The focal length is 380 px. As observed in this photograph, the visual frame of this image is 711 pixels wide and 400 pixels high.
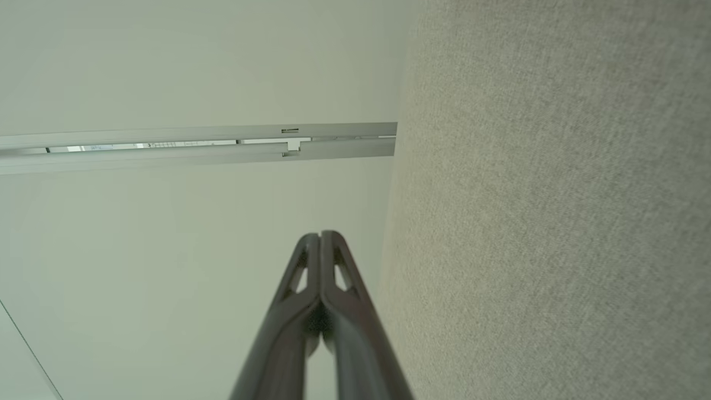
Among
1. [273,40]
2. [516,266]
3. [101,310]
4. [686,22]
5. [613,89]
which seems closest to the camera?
[686,22]

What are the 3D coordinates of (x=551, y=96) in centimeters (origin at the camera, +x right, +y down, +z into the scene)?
(8.9, -4.7, 18.5)

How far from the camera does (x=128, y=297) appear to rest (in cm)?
84.3

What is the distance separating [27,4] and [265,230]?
0.59m

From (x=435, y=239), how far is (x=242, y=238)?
0.62 metres

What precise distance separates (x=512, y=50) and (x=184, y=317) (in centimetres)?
94.0

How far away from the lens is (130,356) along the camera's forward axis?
3.044ft

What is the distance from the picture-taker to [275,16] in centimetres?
65.3

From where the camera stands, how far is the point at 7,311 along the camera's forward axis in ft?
2.59

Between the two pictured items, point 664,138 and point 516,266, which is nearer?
point 664,138

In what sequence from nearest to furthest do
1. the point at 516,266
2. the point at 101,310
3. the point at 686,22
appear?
the point at 686,22 → the point at 516,266 → the point at 101,310

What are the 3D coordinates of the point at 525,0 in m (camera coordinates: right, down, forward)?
(0.084, -0.099, 0.200)

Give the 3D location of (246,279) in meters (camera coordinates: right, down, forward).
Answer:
(-0.263, 0.193, 0.890)

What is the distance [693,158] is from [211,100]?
70.2 centimetres

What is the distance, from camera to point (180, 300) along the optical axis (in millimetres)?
877

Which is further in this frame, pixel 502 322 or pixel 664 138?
pixel 502 322

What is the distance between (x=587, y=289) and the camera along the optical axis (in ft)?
0.56

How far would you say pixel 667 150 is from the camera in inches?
5.35

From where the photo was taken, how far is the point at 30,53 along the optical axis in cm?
58.6

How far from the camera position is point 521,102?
0.677ft

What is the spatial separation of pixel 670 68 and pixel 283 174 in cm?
70.1

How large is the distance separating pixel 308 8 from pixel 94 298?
800mm

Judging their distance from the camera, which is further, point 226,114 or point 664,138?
point 226,114
